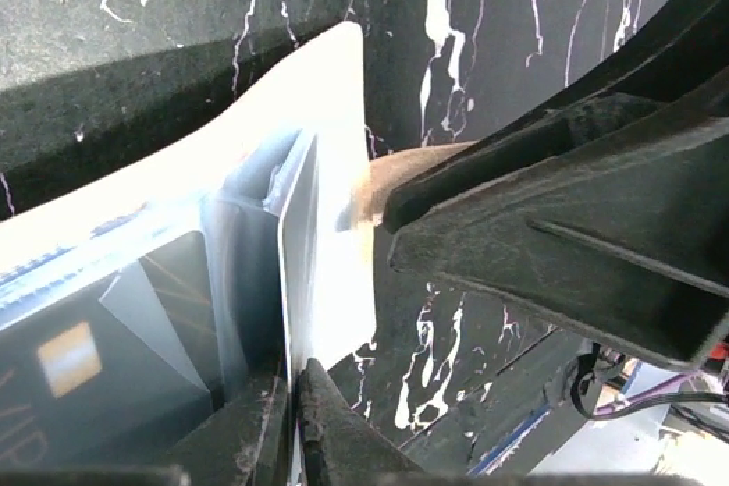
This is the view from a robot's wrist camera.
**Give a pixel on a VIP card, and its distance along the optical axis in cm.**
(0, 396), 11.5 cm

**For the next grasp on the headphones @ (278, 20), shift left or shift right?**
I can't find the headphones in this picture.

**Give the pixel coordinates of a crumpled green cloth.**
No crumpled green cloth in view, so I can't say.

